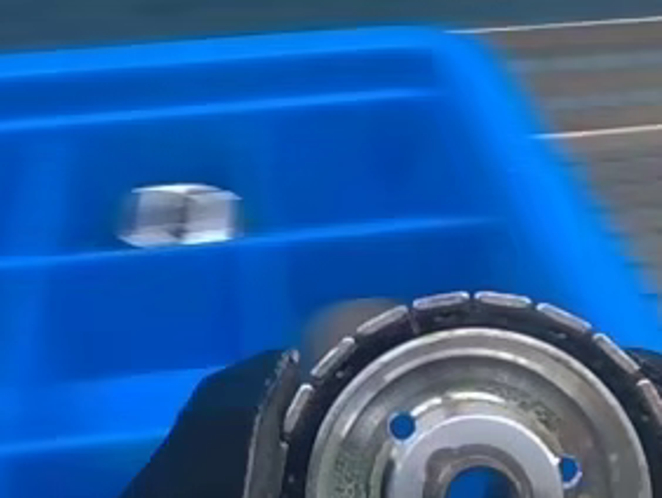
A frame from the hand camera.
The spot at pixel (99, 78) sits 0.25 meters from the camera.
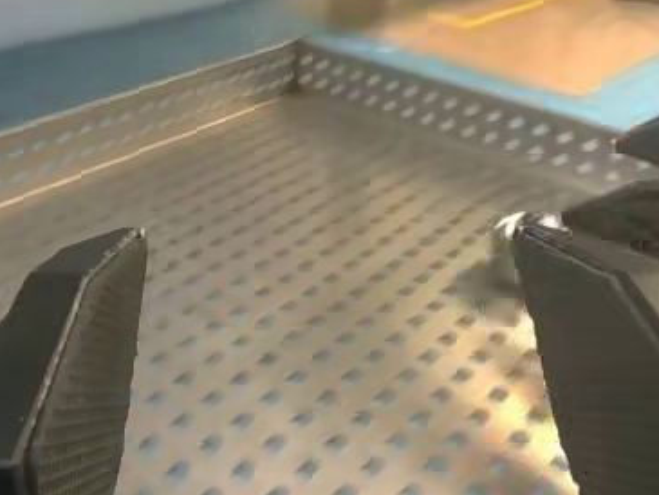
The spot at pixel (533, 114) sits 0.43 meters from the camera.
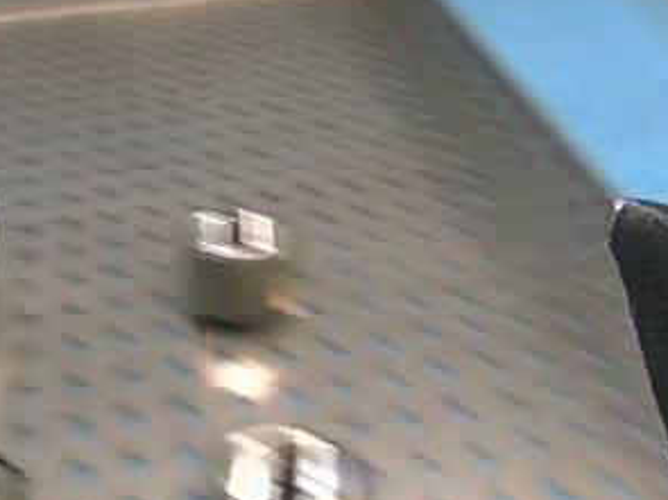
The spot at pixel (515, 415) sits 0.25 meters from the camera.
